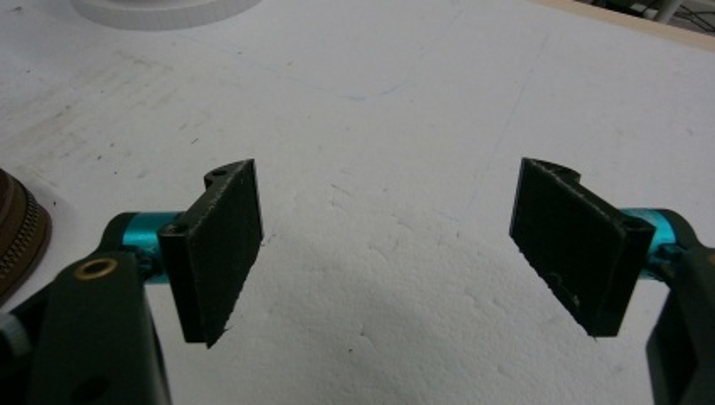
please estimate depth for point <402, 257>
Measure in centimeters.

It's roughly 16.1 cm from the lens.

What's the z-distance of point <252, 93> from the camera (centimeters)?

Roughly 22.8 cm.

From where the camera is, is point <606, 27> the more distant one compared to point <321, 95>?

Yes

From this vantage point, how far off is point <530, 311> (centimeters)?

Close to 14.7 cm.

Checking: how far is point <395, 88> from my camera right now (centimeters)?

That's 23.5 cm.

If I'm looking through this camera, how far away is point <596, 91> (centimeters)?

23.8 cm.

